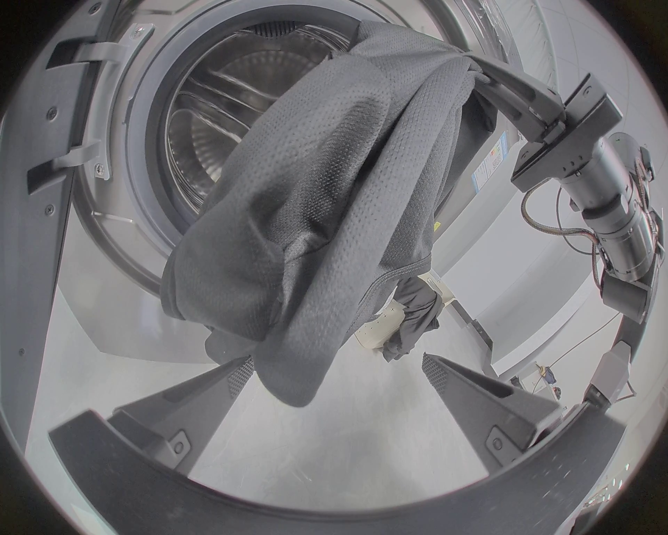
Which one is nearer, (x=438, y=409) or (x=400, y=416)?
(x=400, y=416)

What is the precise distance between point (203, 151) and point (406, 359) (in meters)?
1.088

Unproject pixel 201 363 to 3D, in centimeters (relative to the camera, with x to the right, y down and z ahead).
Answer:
(-30.5, 22.4, 33.1)

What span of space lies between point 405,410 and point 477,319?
6.996 feet

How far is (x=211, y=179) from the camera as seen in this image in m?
0.363

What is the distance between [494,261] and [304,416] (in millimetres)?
2496

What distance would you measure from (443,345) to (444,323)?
0.394 meters

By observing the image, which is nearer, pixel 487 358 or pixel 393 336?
pixel 393 336

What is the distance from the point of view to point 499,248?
66.95 inches

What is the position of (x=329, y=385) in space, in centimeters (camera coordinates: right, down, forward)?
(-1.0, 37.2, 50.5)

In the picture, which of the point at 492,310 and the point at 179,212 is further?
the point at 492,310

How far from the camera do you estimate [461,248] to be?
1928 mm

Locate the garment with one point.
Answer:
(312, 208)

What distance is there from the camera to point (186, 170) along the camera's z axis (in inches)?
12.52

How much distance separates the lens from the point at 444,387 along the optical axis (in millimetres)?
72

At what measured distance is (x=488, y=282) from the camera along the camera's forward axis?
5.900 ft

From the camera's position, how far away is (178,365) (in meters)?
0.303

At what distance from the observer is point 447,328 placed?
4.663 feet
